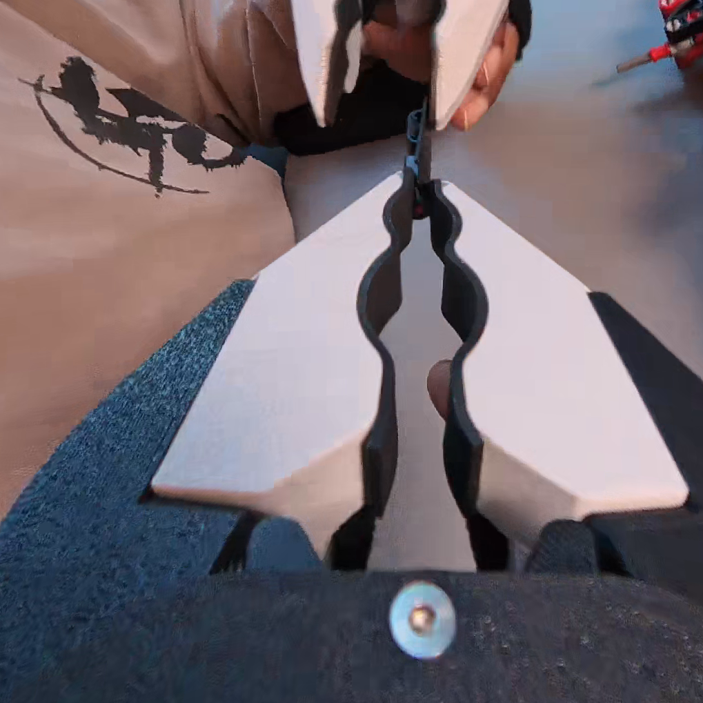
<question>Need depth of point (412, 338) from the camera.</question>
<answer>271 mm</answer>
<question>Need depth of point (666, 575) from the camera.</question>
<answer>59 mm</answer>
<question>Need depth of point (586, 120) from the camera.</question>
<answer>236 mm</answer>
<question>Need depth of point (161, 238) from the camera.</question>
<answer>299 mm</answer>
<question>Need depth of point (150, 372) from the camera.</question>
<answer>86 mm</answer>
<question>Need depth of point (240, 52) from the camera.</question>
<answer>363 mm</answer>
